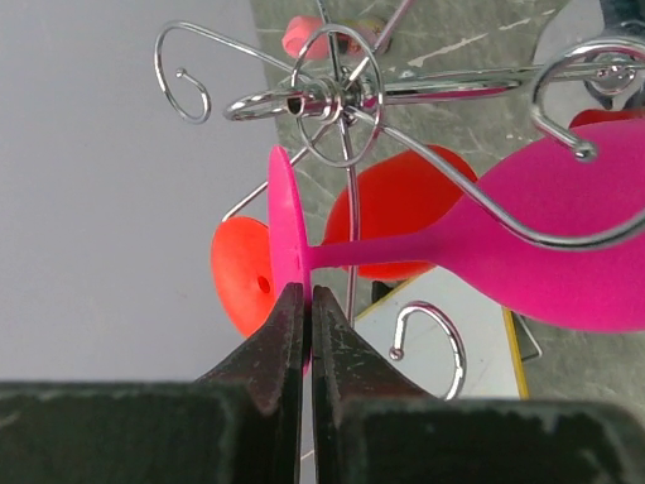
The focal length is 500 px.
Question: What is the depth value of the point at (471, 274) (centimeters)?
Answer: About 17.1 centimeters.

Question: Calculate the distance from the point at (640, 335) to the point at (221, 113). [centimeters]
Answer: About 57.3 centimeters.

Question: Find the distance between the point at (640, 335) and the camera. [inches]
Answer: About 17.4 inches.

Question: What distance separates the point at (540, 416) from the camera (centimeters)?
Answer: About 3.8 centimeters.

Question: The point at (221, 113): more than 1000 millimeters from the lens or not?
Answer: No.

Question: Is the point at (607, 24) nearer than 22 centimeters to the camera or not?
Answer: No.

